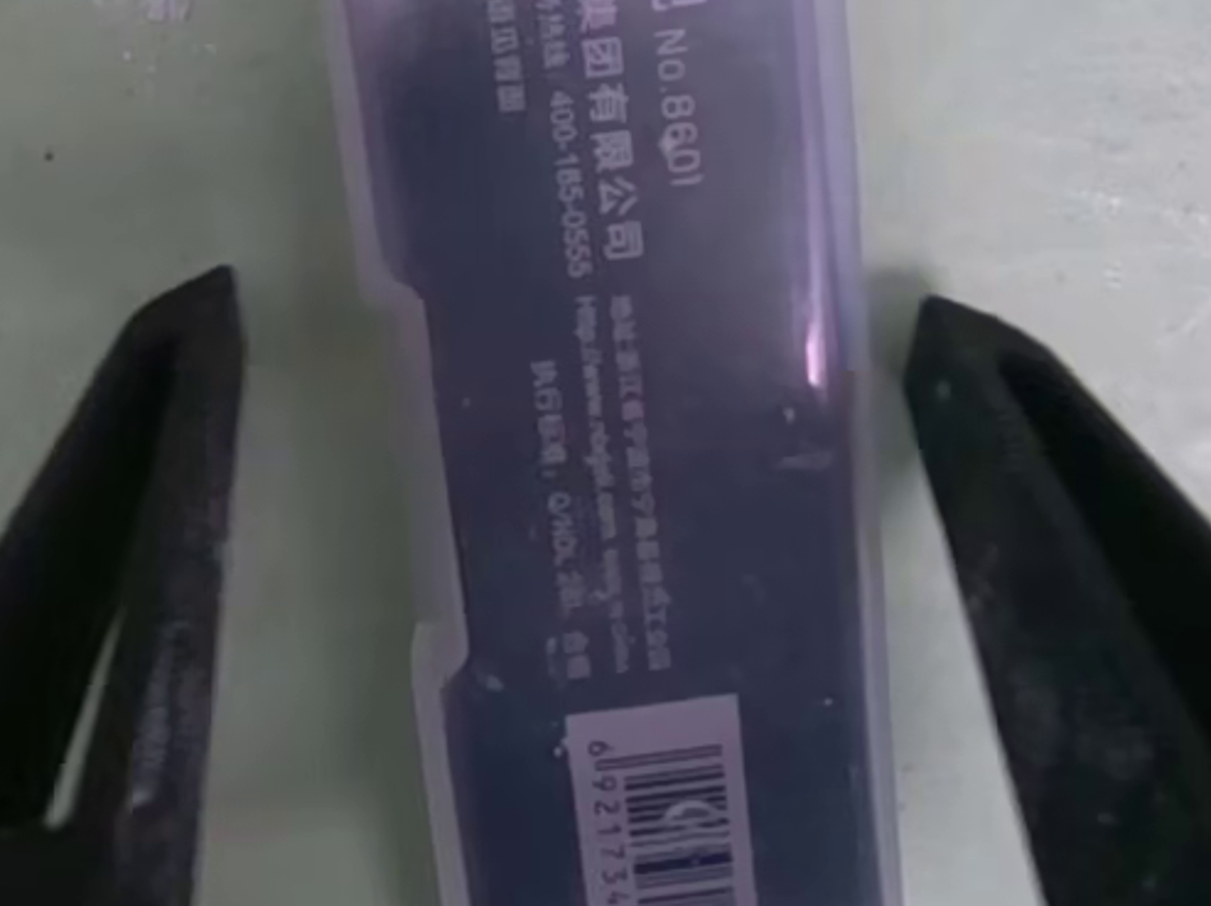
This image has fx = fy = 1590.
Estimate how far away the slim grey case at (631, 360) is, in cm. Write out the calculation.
Physical size: about 3.2 cm
Endpoints: (425, 376), (863, 343)
Size in pixels = sqrt((863 - 425)^2 + (376 - 343)^2) = 439 px
Depth = focal length * physical size / size in pixels = 1590 * 3.2 / 439 = 11.6 cm
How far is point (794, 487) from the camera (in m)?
0.116
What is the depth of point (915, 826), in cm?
13.7
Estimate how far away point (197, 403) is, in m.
0.118
